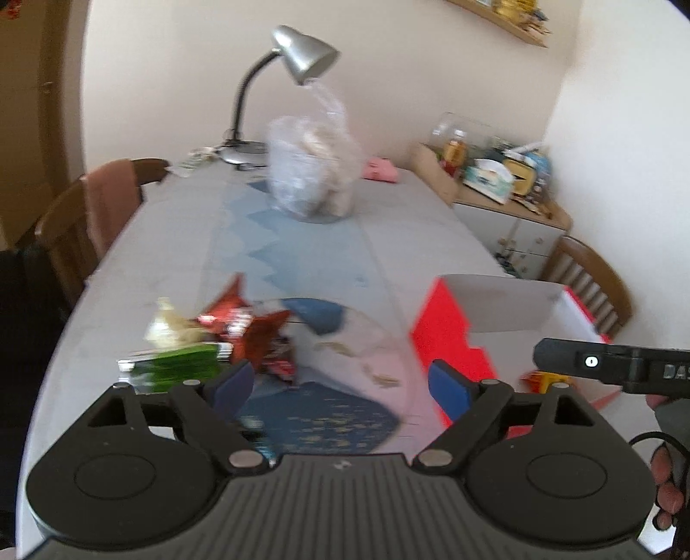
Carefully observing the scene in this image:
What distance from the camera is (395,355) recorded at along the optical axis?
0.416 meters

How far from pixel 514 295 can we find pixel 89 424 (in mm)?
504

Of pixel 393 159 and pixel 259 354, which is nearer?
pixel 259 354

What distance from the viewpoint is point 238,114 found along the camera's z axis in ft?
2.573

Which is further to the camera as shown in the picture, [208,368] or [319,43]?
[319,43]

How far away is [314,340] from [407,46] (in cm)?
102.3

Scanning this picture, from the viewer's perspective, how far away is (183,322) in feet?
1.077

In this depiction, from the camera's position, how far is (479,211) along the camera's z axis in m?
0.919

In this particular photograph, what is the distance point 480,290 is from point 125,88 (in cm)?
119.1

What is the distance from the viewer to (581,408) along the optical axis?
0.229 feet

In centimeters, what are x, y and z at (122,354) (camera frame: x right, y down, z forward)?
(-26.1, 8.1, 31.5)

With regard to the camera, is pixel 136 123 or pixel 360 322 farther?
pixel 136 123

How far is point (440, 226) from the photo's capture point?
2.510ft

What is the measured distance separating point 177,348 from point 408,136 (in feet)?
3.509

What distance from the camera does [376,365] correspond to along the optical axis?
1.298 feet

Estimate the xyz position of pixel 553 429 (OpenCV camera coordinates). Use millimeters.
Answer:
(52, 35, 61)

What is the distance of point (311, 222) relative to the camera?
63.9cm

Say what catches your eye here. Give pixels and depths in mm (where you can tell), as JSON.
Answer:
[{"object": "silver desk lamp", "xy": [298, 56], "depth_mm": 617}, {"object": "knotted clear bag", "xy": [311, 172]}, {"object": "blue patterned mat", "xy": [319, 418], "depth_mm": 323}, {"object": "table", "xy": [410, 233], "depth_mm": 698}, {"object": "snacks", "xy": [224, 340], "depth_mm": 318}]
